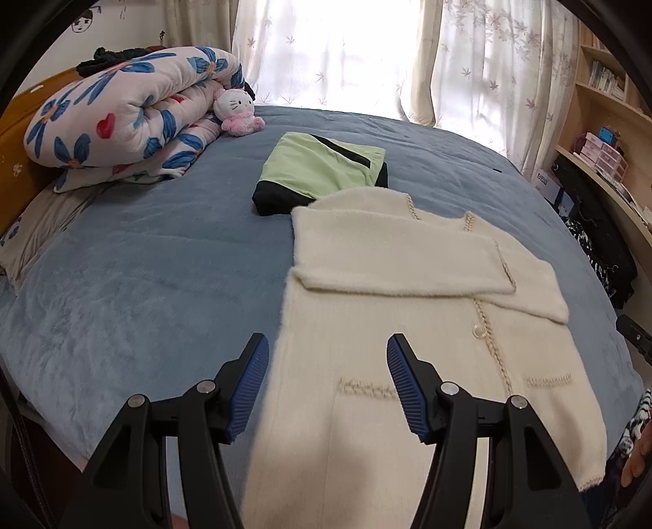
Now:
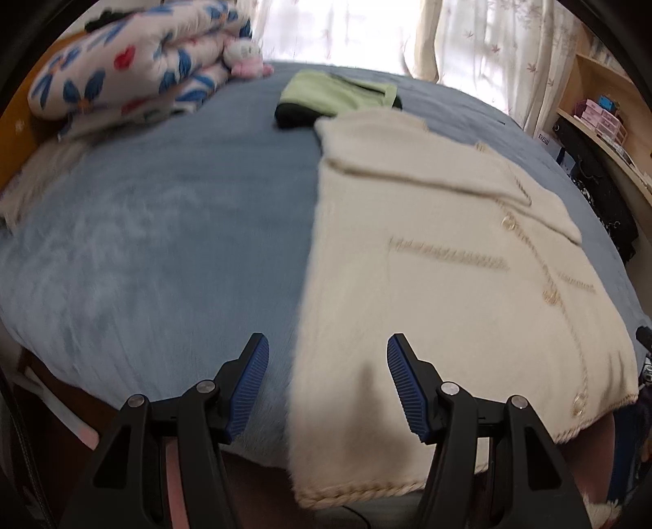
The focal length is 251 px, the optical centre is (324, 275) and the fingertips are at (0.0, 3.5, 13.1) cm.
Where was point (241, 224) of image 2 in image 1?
[209, 355]
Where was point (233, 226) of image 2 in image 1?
[203, 357]
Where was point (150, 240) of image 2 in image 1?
[135, 359]
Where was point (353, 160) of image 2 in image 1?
[320, 276]
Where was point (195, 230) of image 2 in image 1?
[171, 356]
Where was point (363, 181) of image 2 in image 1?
[329, 301]
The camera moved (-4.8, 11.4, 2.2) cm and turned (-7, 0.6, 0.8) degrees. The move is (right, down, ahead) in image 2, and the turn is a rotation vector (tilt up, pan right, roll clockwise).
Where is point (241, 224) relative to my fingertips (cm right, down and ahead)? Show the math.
In image 1: (209, 355)
Lens distortion: too large to triangulate
Depth ≈ 24.3 cm
Right of the camera ≈ -8.5 cm
Down from the camera ≈ -5.2 cm
Offset = (right, down, depth) - fingertips = (-8.5, -5.2, 24.3) - (0.0, 3.5, 13.1) = (-8.5, -8.7, 11.2) cm
Would the fingertips close on that exact spot? no
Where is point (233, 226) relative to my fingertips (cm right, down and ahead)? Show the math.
In image 1: (203, 357)
Lens distortion: too large to triangulate
Depth ≈ 24.0 cm
Right of the camera ≈ -9.2 cm
Down from the camera ≈ -4.9 cm
Offset = (right, down, depth) - fingertips = (-9.2, -4.9, 24.0) - (0.0, 3.5, 13.1) = (-9.2, -8.4, 10.9) cm
Would the fingertips close on that exact spot? no
